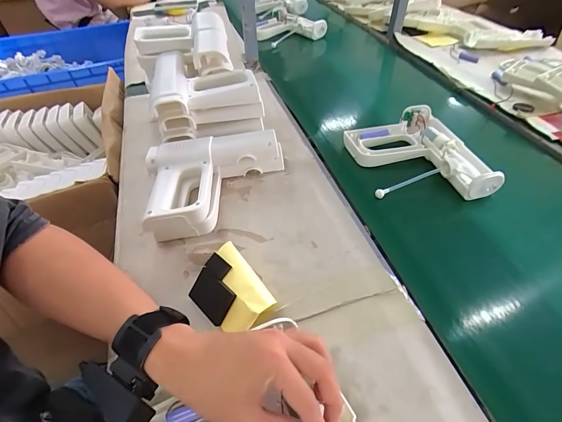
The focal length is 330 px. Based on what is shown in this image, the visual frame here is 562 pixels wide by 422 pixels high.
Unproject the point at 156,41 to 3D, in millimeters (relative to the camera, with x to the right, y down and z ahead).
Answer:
(-244, -332, 637)

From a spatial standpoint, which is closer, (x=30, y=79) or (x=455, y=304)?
(x=455, y=304)

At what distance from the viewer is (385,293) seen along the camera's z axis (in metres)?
0.388

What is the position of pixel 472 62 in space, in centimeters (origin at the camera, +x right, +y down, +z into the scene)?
(49.2, -38.1, 83.5)

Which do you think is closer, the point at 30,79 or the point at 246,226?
the point at 246,226

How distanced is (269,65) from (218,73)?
1.630 ft

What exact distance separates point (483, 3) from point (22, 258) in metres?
1.925

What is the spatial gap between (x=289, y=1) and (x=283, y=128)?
899 millimetres

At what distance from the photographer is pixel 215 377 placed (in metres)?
0.240

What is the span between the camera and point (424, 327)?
1.177 feet

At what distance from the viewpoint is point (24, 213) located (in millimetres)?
327

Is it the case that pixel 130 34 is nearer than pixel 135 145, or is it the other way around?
pixel 135 145

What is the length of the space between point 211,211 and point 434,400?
34.6 cm

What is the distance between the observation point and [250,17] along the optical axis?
86.4cm

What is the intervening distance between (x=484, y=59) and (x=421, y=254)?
63.5 cm

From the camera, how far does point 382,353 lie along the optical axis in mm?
341

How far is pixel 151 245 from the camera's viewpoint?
463 millimetres

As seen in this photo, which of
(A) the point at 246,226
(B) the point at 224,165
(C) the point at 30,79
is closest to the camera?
(A) the point at 246,226

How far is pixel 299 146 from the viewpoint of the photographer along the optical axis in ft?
1.938

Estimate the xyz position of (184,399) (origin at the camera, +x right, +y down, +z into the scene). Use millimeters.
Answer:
(-72, 140, 242)

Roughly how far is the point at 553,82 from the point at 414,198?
1.340 ft

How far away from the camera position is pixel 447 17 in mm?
1020

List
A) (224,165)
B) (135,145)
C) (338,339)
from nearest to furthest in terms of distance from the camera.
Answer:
(338,339) → (224,165) → (135,145)
